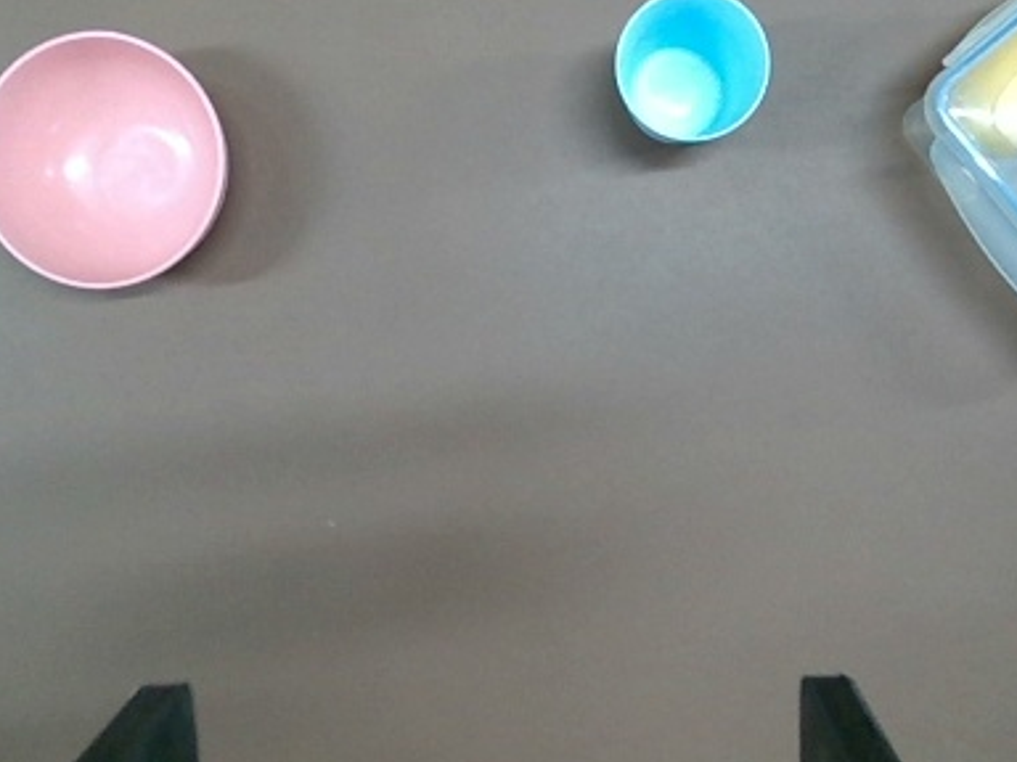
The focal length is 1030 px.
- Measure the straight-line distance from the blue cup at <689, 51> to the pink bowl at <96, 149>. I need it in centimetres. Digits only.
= 33.8
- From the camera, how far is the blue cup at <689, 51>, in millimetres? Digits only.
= 580
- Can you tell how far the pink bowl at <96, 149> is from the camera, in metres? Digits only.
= 0.572
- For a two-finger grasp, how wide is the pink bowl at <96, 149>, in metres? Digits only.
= 0.130
